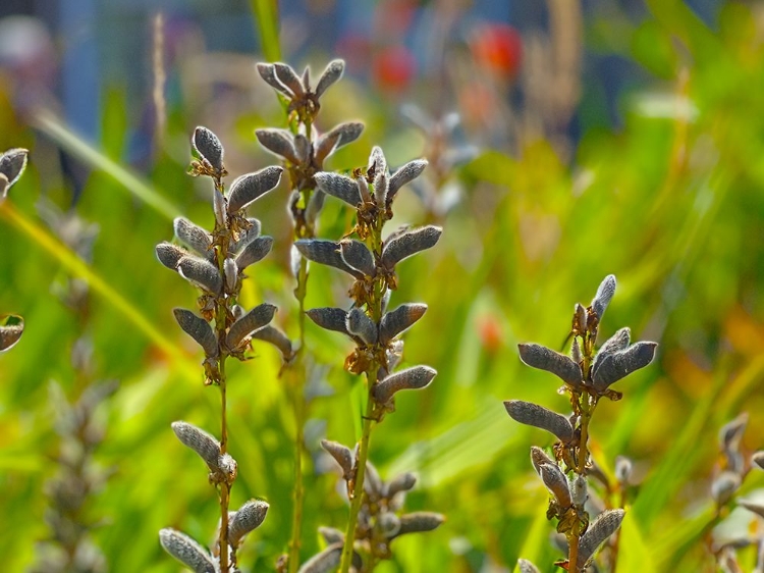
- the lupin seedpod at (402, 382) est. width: 8 mm
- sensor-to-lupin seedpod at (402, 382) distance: 615 mm
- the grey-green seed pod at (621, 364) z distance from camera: 587 mm
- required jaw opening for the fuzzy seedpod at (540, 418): 9 mm
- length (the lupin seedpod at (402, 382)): 30 mm
